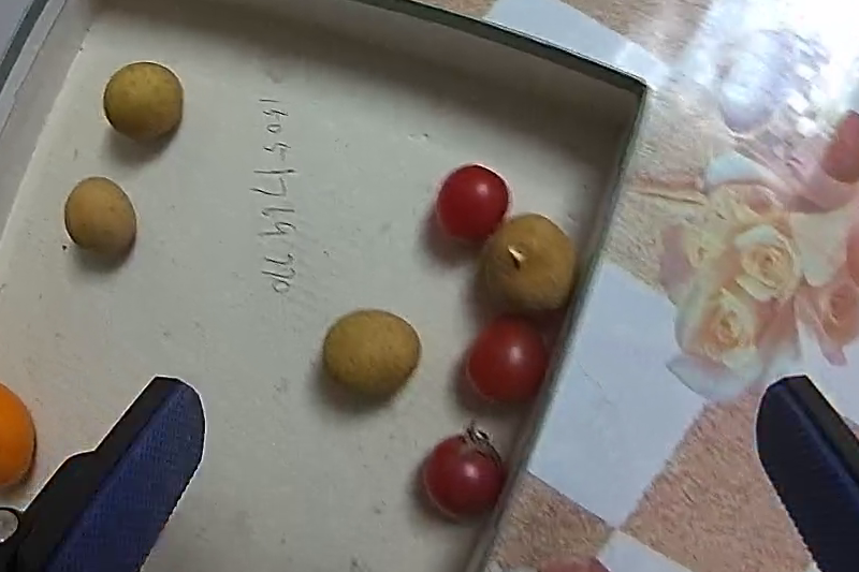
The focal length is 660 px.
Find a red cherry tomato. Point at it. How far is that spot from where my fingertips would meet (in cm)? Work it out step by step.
Where the fingertips would meet: pixel (483, 378), depth ≈ 12.9 cm
Red cherry tomato: pixel (472, 196), depth ≈ 18.4 cm
Forward = object depth - fingertip depth = 18.4 - 12.9 = 5.5 cm
Right of the fingertips ≈ -0.3 cm
Down from the fingertips ≈ -3.6 cm
Distance = √(forward² + right² + down²) = √(5.5² + (-0.3)² + (-3.6)²) = 6.6 cm
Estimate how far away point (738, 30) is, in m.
0.213
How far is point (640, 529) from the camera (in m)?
0.178
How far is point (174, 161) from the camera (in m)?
0.208
